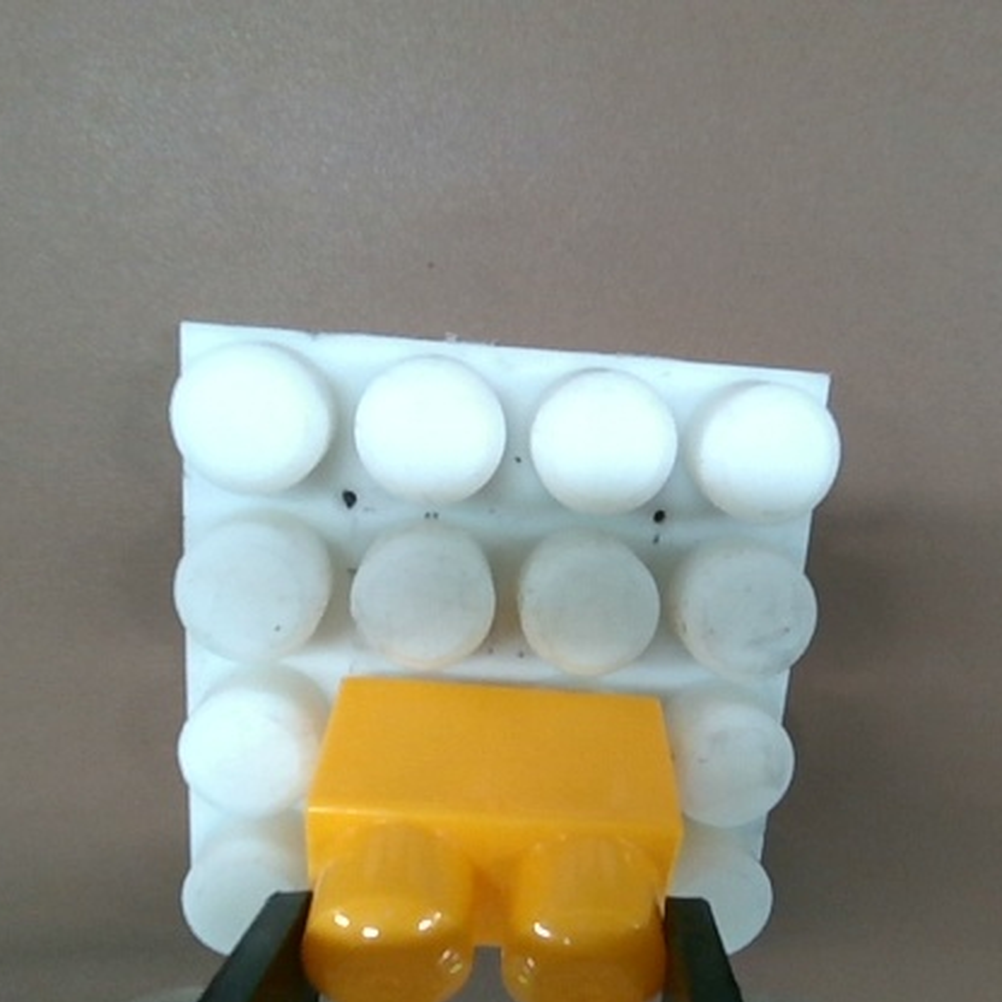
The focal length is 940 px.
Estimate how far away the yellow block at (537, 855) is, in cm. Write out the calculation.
Real size ≈ 6.0 cm
Edge pixels: (308, 844), (674, 862)
Size in the image = sqrt((674 - 308)^2 + (862 - 844)^2) = 366 px
Distance = focal length * real size / size in the image = 940 * 6.0 / 366 = 15.4 cm
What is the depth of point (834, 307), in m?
0.194
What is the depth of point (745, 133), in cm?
18.3
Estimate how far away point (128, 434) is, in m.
0.186
